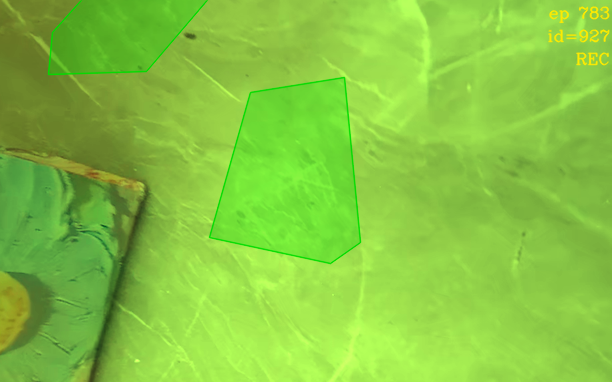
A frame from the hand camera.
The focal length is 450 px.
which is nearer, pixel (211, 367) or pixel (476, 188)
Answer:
pixel (476, 188)
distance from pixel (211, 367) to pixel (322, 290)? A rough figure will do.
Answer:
~8 centimetres
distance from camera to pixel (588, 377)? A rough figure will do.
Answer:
~18 centimetres
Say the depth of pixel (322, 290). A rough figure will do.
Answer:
~23 centimetres
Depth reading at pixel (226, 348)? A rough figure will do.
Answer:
~25 centimetres
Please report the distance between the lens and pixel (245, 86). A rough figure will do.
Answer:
~29 centimetres
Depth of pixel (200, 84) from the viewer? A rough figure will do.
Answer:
~31 centimetres
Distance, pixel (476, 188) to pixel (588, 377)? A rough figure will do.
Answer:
~9 centimetres
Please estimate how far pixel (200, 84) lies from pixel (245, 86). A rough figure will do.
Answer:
~4 centimetres
